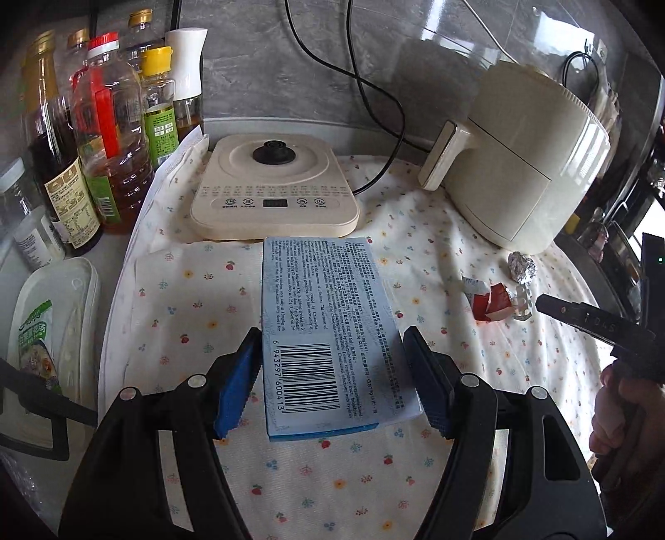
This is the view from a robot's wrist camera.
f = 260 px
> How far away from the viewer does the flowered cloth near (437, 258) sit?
0.271 metres
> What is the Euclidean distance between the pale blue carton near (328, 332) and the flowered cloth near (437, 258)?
0.206 metres
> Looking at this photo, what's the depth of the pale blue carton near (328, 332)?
0.107 metres
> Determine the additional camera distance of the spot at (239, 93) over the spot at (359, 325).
0.190 metres
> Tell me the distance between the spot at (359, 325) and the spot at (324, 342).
0.018 metres
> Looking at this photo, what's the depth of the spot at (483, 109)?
0.264 metres
